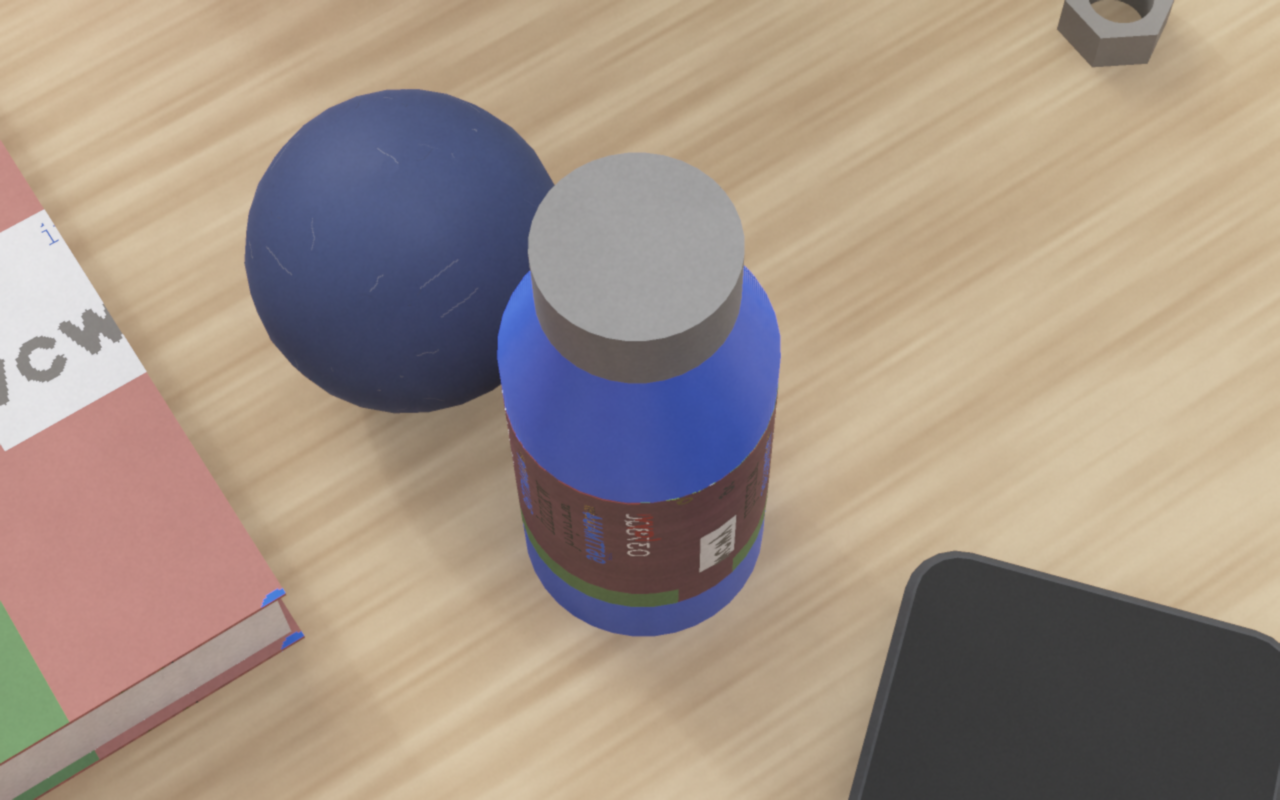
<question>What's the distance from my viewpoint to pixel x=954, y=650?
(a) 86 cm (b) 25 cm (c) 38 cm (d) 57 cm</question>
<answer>c</answer>
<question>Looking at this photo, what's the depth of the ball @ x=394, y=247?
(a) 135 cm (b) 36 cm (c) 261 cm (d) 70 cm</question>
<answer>b</answer>
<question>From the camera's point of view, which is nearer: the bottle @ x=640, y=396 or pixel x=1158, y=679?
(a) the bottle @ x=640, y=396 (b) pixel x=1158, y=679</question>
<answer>a</answer>
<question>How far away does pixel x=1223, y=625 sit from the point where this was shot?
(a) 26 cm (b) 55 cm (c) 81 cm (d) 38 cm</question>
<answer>d</answer>
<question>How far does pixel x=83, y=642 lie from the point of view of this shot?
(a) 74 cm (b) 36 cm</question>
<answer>b</answer>
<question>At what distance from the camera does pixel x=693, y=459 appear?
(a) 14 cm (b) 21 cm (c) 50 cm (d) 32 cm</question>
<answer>d</answer>
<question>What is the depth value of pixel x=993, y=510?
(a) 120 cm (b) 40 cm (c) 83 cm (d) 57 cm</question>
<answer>b</answer>
